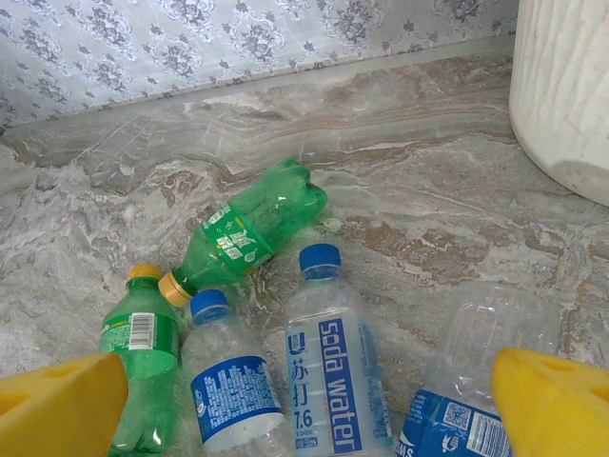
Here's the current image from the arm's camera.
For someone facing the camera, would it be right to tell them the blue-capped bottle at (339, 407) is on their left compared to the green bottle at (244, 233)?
Yes

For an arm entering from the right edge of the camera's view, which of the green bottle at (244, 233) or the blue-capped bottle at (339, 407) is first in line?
The blue-capped bottle

